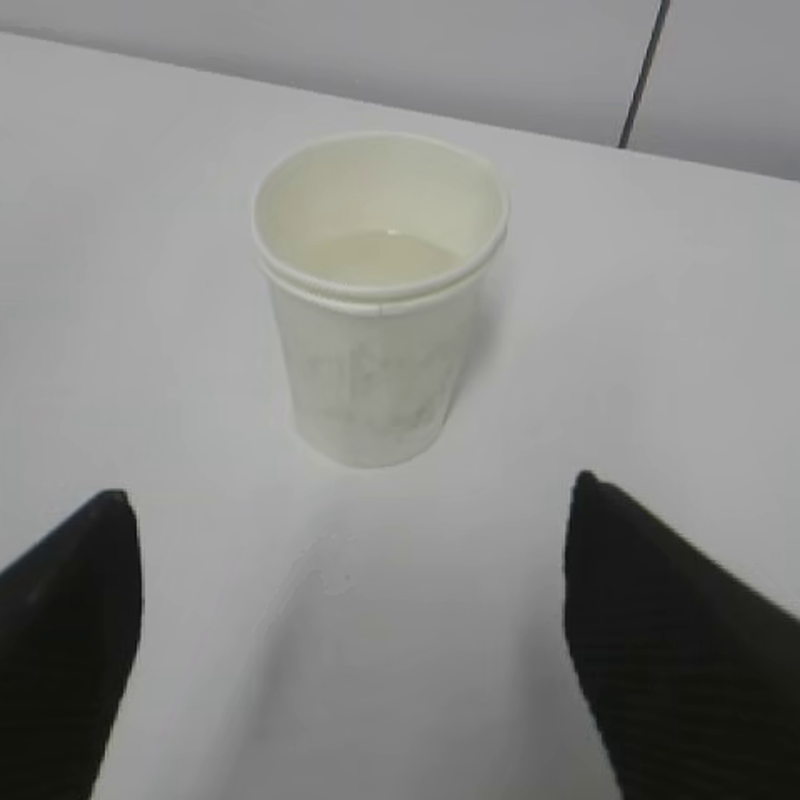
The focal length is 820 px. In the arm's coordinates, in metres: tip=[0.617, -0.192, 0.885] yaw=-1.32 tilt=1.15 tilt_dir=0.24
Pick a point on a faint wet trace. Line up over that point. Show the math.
Faint wet trace: at (327, 559)
Where the gripper would land: (334, 777)
Gap right in the picture: about -0.003 m
Gap up in the picture: about 0.063 m
Picture right, in the arm's axes = (cos(yaw), sin(yaw)) = (cos(-1.32), sin(-1.32)) = (0.248, -0.969)
Picture up, in the arm's axes = (-sin(yaw), cos(yaw)) = (0.969, 0.248)
Move = gap right * picture right + gap up * picture up = -0.003 * (0.248, -0.969) + 0.063 * (0.969, 0.248) = (0.060, 0.019) m
Target = tip + move = (0.617, -0.192) + (0.060, 0.019) = (0.677, -0.173) m
Length of the move = sqrt(0.060^2 + 0.019^2) = 0.063 m
Already lined up (within 0.02 m)? 0.063 >= 0.02, so no
